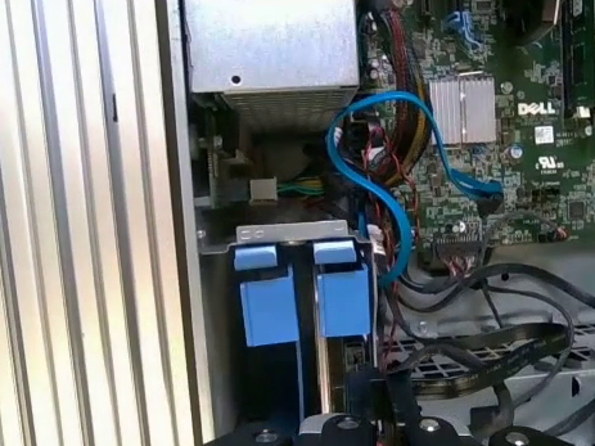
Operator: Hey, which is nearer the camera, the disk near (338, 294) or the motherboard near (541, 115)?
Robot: Of the disk near (338, 294) and the motherboard near (541, 115), the one in front from the camera's view is the disk.
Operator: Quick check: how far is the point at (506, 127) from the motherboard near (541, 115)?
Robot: The real-world distance between the point at (506, 127) and the motherboard near (541, 115) is approximately 2.7 centimeters.
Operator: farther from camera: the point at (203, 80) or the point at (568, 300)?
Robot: As for the point at (203, 80) and the point at (568, 300), the farther away is the point at (568, 300).
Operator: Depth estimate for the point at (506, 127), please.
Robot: The point at (506, 127) is at a depth of 33.7 centimeters.
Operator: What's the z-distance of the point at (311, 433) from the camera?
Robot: The z-distance from the camera to the point at (311, 433) is 10.9 centimeters.
